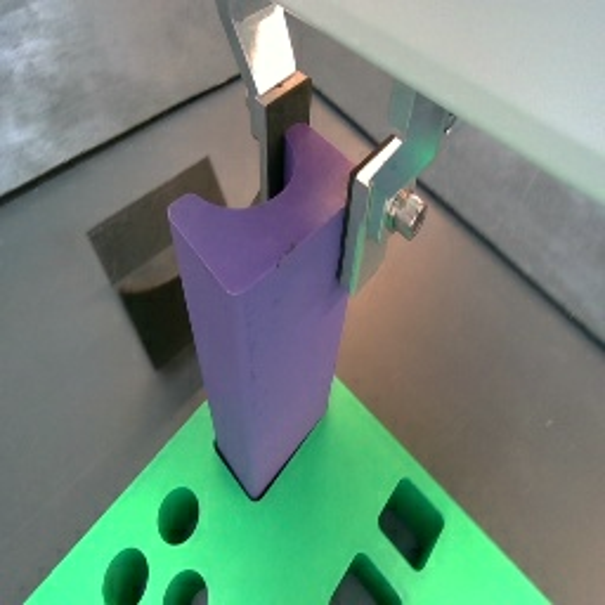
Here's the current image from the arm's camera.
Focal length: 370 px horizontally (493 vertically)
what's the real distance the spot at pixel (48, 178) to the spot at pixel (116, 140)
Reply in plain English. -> From the spot at pixel (48, 178) to the spot at pixel (116, 140) it is 0.078 meters.
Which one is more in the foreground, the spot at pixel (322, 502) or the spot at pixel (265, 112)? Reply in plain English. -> The spot at pixel (322, 502) and the spot at pixel (265, 112) differ in depth, and the closer of them is the spot at pixel (265, 112).
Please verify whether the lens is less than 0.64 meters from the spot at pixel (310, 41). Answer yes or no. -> yes
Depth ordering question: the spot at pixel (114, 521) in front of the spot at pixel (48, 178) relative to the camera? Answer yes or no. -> yes
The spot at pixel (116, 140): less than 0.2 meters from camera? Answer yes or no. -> no
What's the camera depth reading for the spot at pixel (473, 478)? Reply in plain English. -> The spot at pixel (473, 478) is at a depth of 0.250 meters.
